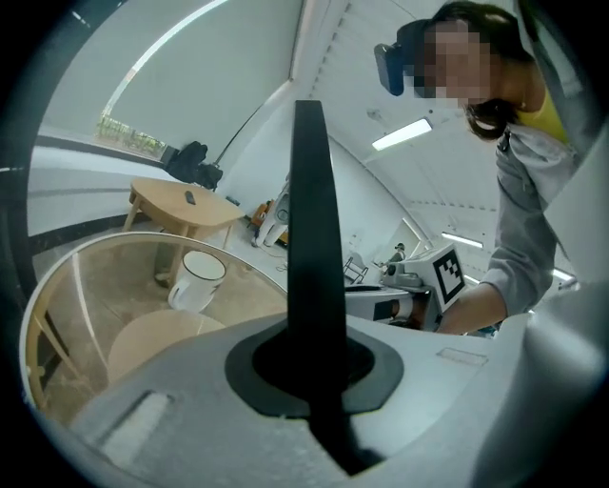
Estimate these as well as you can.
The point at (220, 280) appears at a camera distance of 0.204 m.
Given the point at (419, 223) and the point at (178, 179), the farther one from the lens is the point at (419, 223).
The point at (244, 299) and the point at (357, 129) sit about 3.410 m from each other.
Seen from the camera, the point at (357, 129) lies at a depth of 2.412 m.
